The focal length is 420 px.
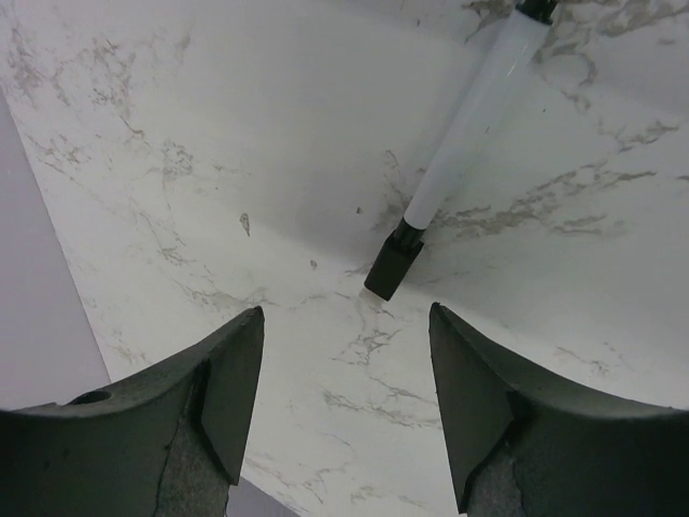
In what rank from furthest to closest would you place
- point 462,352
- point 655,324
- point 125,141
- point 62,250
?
point 62,250
point 125,141
point 655,324
point 462,352

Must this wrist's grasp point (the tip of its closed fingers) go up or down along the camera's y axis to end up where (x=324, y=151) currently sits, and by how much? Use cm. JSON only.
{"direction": "up", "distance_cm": 5.8}

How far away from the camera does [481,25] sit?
4.30 inches

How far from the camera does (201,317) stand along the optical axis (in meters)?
0.262

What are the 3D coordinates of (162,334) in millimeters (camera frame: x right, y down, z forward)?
(-136, 53, 303)

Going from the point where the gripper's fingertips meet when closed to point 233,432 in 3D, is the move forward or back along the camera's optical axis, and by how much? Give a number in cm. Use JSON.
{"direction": "back", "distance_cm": 4.0}

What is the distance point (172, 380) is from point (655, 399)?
0.502 ft

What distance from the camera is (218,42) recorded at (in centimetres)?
15.1

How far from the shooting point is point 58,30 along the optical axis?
18.7cm

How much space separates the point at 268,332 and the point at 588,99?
0.185 m

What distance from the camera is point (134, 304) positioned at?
0.299 meters

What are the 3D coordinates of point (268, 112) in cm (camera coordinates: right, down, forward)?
(-3.0, -5.5, 15.6)

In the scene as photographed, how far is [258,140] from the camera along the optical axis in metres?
0.166

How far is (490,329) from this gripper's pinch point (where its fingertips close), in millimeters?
56

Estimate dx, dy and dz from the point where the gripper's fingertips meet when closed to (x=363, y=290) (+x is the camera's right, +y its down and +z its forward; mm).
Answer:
(7, -6, 33)

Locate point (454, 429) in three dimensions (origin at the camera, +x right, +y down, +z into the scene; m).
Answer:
(0.028, 0.046, 0.114)

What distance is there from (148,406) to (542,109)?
115 mm

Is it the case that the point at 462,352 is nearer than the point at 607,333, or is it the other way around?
the point at 462,352

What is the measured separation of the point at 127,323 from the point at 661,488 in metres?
0.347

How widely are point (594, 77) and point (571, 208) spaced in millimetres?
36

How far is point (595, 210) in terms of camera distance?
4.73 inches

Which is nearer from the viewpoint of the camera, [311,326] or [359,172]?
[359,172]

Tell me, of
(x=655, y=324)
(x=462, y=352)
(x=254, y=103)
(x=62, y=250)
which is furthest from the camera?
(x=62, y=250)

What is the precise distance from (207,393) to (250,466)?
0.313 metres

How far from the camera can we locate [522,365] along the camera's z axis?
0.296 feet

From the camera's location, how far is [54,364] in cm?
35.1

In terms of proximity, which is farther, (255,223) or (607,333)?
(255,223)
